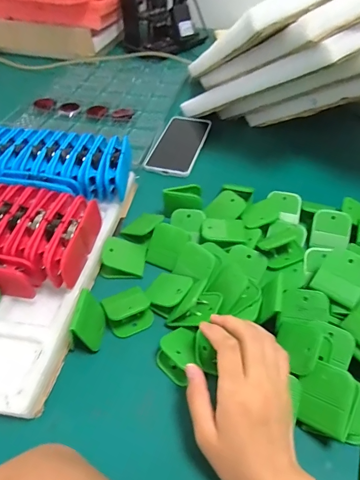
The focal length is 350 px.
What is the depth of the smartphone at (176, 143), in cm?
62.9
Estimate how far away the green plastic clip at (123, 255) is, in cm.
43.9
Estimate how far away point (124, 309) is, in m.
0.379
